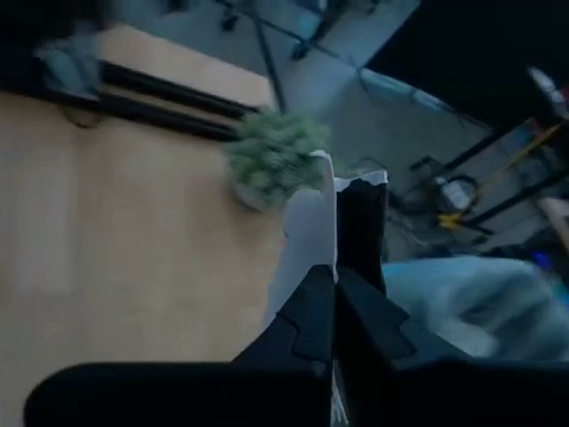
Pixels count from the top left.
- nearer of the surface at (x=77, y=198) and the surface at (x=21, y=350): the surface at (x=21, y=350)
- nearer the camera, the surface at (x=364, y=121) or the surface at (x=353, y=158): the surface at (x=353, y=158)
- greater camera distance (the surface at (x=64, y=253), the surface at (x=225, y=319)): the surface at (x=225, y=319)
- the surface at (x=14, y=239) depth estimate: 352 millimeters
